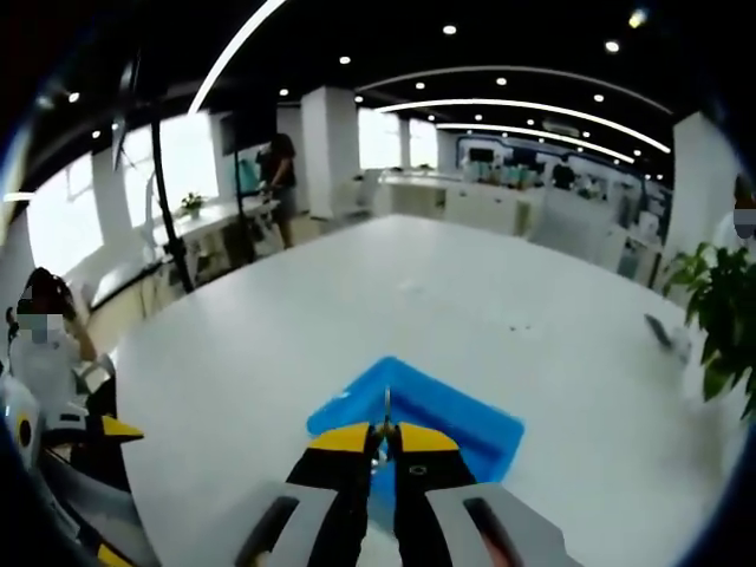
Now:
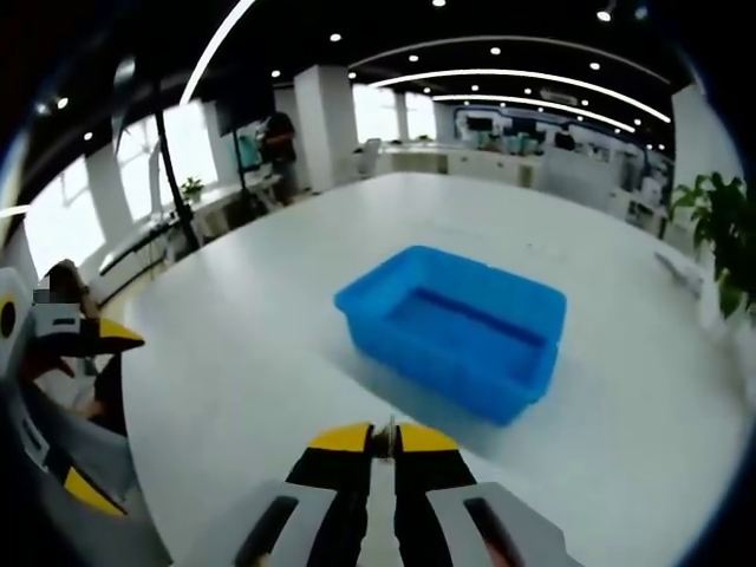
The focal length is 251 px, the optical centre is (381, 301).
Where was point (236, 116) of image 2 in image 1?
[239, 137]
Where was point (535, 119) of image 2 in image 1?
[536, 150]
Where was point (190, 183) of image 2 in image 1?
[190, 198]
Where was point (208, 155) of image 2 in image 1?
[211, 168]
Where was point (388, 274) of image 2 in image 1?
[360, 390]
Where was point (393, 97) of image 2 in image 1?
[398, 123]
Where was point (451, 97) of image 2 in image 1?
[455, 125]
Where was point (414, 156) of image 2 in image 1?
[413, 187]
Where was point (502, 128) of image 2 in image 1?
[503, 158]
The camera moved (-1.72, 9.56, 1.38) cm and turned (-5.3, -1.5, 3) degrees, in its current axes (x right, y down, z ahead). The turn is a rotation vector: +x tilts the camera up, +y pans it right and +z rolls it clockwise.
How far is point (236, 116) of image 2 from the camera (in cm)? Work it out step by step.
In image 1: (239, 137)
Lens distortion: too large to triangulate
Estimated depth ≈ 113.9 cm
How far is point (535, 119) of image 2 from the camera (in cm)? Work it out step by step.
In image 1: (536, 150)
Lens distortion: too large to triangulate
Estimated depth ≈ 318.6 cm
